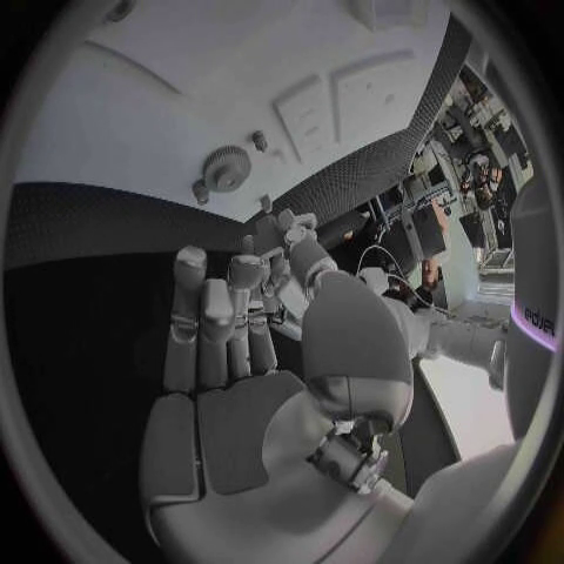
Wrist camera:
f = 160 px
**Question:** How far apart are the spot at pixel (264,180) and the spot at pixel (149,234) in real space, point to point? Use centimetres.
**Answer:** 20.6 cm

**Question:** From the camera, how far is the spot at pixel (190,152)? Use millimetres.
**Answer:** Depth: 129 mm.

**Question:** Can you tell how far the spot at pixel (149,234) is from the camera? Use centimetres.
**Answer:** Somewhere near 20.6 cm.

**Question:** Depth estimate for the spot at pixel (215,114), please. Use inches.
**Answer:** Its depth is about 4.2 in.

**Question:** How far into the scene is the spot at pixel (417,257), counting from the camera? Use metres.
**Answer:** Its depth is about 0.970 m.

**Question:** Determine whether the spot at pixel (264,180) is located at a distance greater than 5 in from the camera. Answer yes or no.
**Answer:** Yes.

